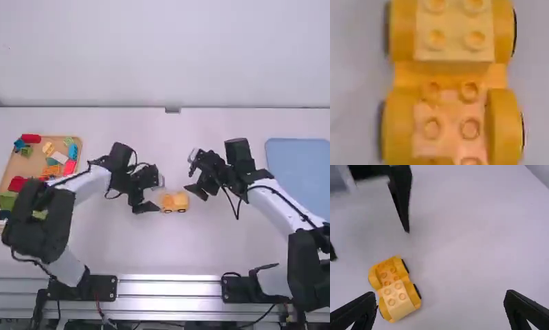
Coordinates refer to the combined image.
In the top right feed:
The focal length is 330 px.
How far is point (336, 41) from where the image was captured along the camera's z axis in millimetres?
180

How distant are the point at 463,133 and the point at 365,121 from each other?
0.05 metres

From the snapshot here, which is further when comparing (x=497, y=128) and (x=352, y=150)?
(x=352, y=150)

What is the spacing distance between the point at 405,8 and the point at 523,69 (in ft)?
0.24

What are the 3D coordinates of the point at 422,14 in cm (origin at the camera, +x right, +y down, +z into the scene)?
(-0.7, -3.0, 14.4)

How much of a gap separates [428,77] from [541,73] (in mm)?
68

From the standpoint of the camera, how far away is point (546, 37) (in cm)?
18.8

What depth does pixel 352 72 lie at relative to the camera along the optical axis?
0.18m

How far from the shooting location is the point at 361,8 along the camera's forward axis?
18.6 centimetres

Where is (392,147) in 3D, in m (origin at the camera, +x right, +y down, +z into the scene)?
(-0.019, 0.027, 0.140)

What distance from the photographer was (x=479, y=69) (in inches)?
5.86

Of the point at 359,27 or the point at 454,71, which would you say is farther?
the point at 359,27

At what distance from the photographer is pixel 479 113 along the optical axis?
0.492ft

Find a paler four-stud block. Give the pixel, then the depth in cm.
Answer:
[454,23], 14.4 cm

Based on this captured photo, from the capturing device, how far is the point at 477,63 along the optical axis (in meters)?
0.14

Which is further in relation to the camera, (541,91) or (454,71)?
(541,91)

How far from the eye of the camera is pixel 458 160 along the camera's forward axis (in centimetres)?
14.4

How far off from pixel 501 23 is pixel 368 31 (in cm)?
7.5
